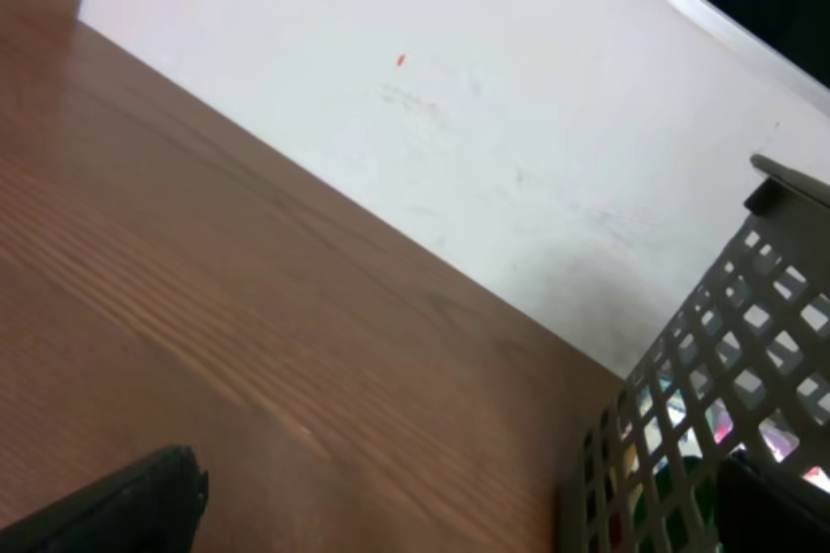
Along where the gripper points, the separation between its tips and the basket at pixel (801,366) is 115 mm.
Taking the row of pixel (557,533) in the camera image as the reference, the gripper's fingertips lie above it.
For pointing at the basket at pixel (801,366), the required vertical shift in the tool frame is down.
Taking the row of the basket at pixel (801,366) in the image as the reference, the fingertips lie below it.
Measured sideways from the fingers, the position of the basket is 147 mm to the right.
